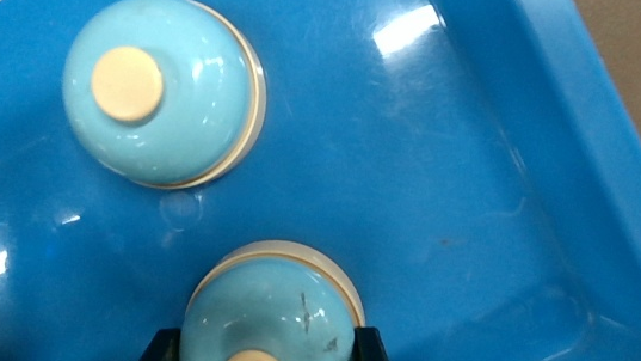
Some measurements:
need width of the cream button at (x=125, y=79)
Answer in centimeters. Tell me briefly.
To fit around the cream button at (x=125, y=79), the fingers should spread 2.0 cm.
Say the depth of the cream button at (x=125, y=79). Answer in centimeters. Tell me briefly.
From the lens, the cream button at (x=125, y=79) is about 12.5 cm away.
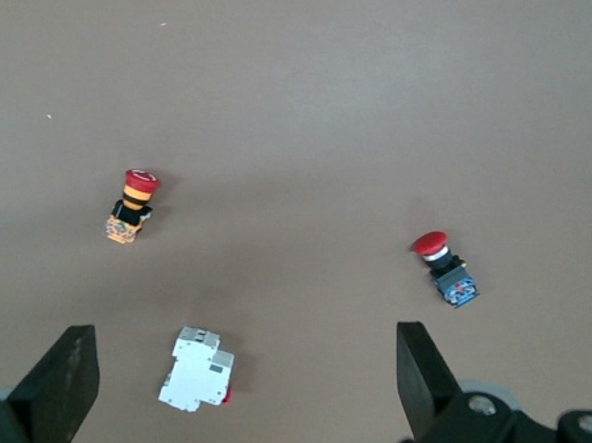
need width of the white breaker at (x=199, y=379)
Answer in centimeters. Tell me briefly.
To fit around the white breaker at (x=199, y=379), the fingers should spread 6.1 cm.
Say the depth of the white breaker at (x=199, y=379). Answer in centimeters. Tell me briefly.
From the lens, the white breaker at (x=199, y=379) is about 55.0 cm away.
